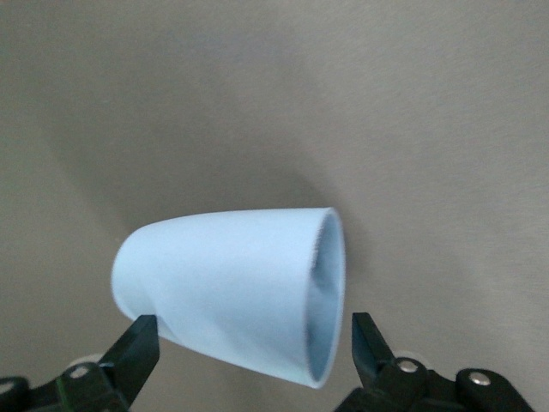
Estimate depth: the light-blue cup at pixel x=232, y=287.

13.1 cm

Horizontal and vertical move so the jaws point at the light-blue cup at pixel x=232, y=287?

0.7 cm to the left, 3.4 cm up

